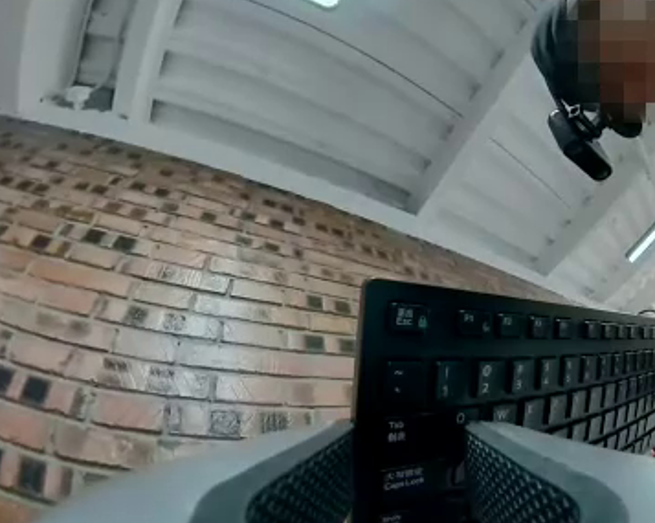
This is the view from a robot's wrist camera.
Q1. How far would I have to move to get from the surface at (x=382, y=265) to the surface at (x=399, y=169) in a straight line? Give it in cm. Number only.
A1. 84.6

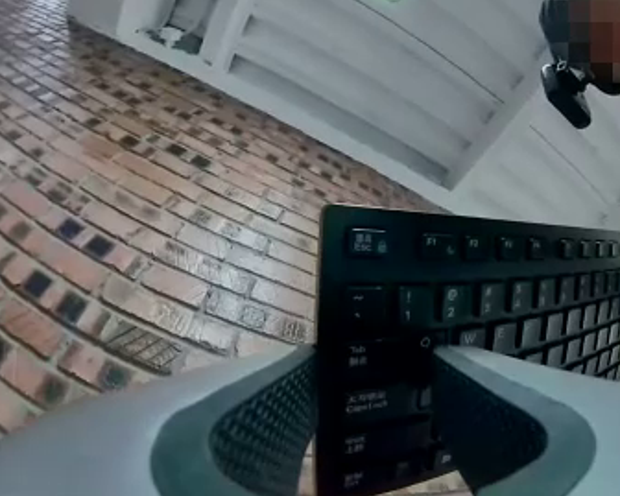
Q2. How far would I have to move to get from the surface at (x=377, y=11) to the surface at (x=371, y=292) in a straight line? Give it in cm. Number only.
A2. 158.2

